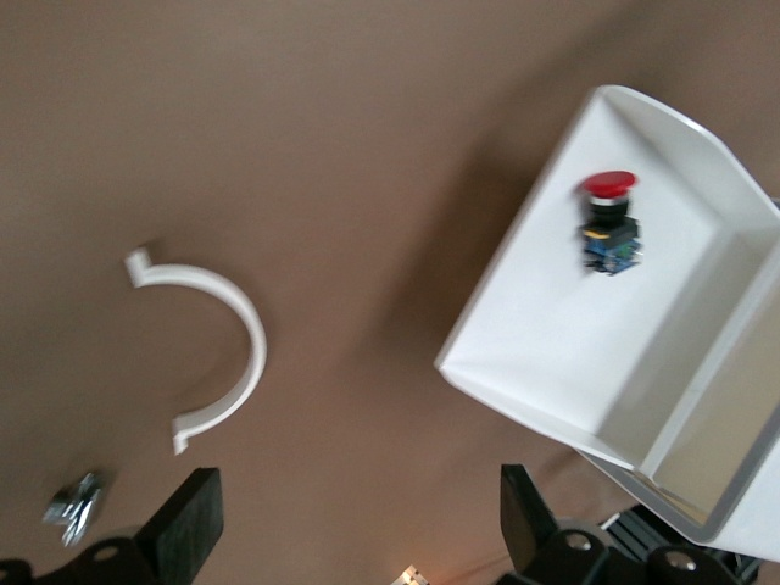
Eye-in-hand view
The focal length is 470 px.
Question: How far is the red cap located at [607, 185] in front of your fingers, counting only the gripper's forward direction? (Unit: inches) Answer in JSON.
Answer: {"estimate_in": 8.5}

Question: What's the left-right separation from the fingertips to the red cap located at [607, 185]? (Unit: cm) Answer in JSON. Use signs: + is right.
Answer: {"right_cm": 17.7}

